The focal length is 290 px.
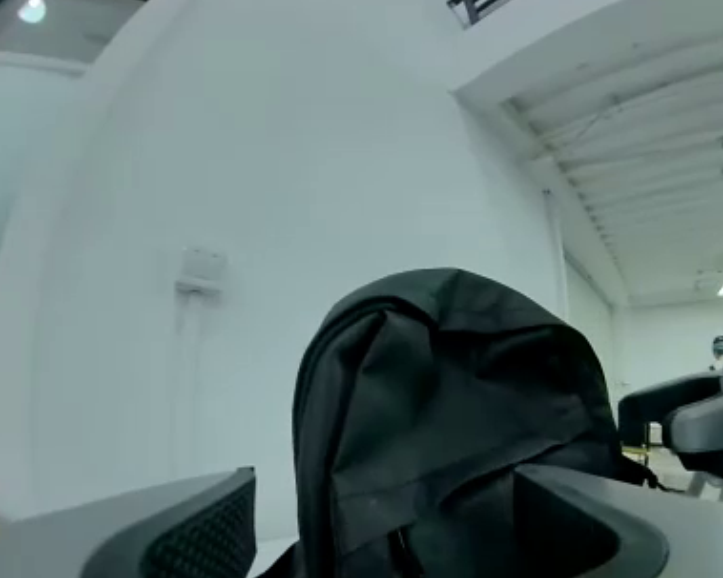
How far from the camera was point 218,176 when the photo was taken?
57.2 centimetres

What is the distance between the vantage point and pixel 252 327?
0.553m

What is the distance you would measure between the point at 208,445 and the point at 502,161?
1.796 meters

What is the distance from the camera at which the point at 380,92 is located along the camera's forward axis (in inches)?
37.50

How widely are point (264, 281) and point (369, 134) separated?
0.585m

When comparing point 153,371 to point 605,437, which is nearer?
point 605,437

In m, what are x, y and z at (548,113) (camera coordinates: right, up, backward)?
(1.105, 1.133, -1.475)

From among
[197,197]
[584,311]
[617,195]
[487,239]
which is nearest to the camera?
[197,197]

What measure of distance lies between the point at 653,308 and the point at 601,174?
12.550 ft

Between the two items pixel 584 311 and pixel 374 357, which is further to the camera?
pixel 584 311

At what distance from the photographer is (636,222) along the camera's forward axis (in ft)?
7.316

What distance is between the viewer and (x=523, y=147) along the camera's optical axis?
5.177ft

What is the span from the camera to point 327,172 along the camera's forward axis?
74.4 centimetres

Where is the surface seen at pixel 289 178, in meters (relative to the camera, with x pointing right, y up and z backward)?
(-0.172, 0.264, -0.674)

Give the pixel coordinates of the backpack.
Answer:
[435, 485]

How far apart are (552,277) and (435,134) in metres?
1.248

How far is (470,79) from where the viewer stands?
122.6 centimetres

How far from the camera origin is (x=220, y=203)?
56.5cm
